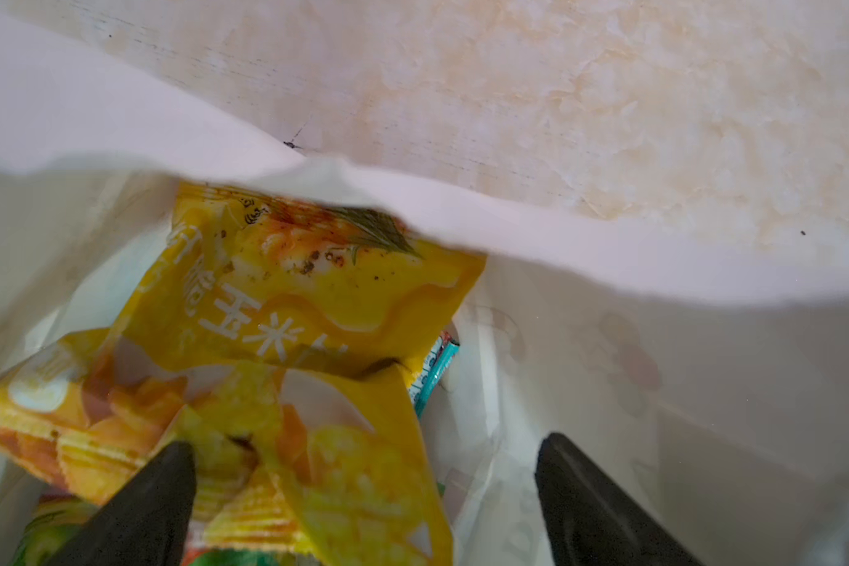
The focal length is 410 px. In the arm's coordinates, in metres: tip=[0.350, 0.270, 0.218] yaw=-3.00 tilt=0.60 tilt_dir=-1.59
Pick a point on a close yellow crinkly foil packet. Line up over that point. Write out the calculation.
Close yellow crinkly foil packet: at (284, 294)
Spot straight below the gripper: (358, 451)
Error right in the image ≈ -0.020 m
Error up in the image ≈ 0.034 m
Image right, in the arm's axes = (cos(yaw), sin(yaw)) = (cos(-3.00), sin(-3.00)) = (-0.990, -0.141)
Image up, in the arm's axes = (-sin(yaw), cos(yaw)) = (0.141, -0.990)
Move = error right · image right + error up · image up = -0.020 · (-0.990, -0.141) + 0.034 · (0.141, -0.990) = (0.025, -0.031) m
Goal = tip + move = (0.350, 0.270) + (0.025, -0.031) = (0.375, 0.239) m
Distance to move = √(0.025² + (-0.031)²) = 0.040 m
Lined up before moving (within 0.02 m)? 0.040 ≥ 0.02, so no
